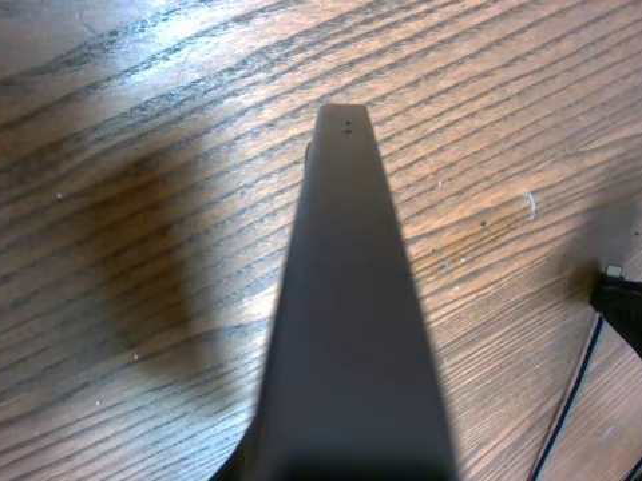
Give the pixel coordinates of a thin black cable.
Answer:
(570, 402)

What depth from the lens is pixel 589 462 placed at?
357 millimetres

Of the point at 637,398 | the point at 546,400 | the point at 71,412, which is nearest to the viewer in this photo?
the point at 71,412

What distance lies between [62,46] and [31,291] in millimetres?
68

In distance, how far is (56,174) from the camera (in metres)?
0.12

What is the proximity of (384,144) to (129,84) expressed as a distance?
0.09 m

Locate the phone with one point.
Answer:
(347, 269)

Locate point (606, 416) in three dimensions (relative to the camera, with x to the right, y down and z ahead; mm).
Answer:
(226, 139, 346)

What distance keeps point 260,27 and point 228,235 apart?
0.217 feet

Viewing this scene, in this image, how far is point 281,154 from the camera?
146 mm

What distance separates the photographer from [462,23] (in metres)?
0.17

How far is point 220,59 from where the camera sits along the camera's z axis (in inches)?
5.03

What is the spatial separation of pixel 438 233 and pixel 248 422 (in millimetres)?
113

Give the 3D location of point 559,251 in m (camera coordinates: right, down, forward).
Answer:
(0.132, 0.006, 0.243)

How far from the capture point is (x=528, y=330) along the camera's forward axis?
0.25m

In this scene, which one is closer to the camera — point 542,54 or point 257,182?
point 257,182

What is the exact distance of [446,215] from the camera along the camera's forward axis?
0.631ft

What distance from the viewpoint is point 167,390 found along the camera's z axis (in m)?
0.15

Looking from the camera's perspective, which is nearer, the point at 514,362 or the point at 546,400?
the point at 514,362
